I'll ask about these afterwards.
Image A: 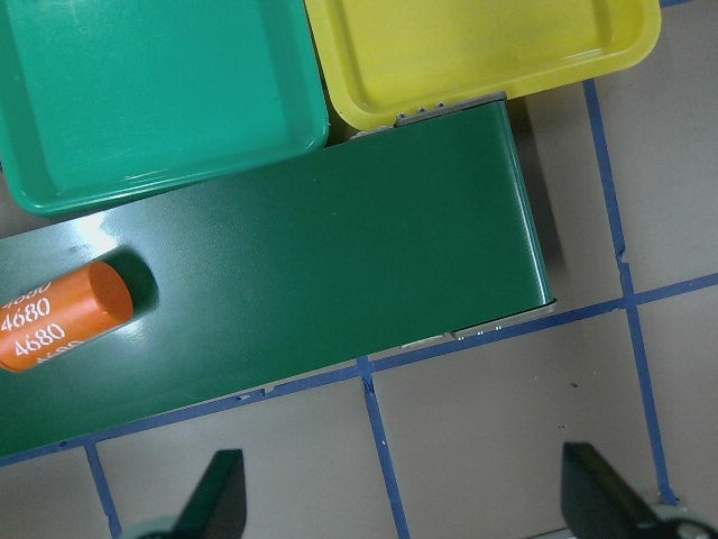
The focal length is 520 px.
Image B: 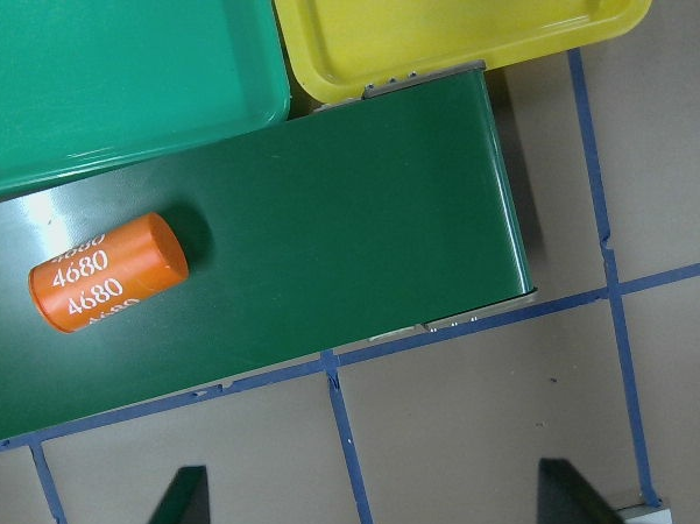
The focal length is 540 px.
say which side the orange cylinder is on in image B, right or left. left
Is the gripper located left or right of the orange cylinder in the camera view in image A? right
